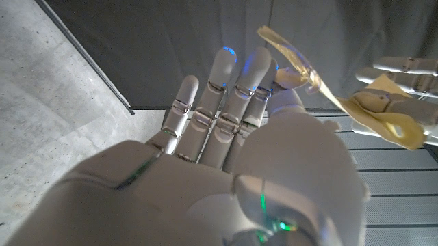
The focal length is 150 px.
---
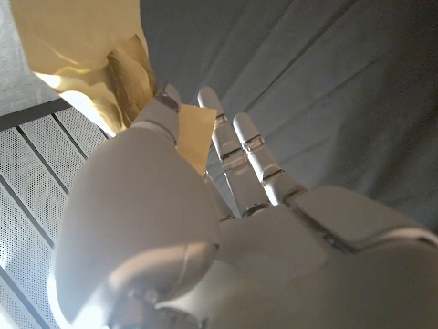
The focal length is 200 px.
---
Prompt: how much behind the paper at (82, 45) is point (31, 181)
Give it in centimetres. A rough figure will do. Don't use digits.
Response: Eighty-eight centimetres

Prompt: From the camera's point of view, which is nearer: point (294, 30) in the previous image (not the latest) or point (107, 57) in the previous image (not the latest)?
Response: Point (294, 30) in the previous image (not the latest)

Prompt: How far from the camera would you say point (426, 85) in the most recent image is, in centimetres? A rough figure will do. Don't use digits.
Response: Forty-three centimetres

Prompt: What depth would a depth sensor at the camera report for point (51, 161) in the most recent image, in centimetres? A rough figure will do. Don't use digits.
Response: One hundred six centimetres

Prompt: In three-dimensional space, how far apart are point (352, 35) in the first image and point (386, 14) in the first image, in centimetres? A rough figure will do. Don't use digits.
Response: Nine centimetres

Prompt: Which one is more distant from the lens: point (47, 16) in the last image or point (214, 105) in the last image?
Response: Point (214, 105) in the last image

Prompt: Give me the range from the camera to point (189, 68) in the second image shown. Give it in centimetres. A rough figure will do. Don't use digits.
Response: Sixty-seven centimetres

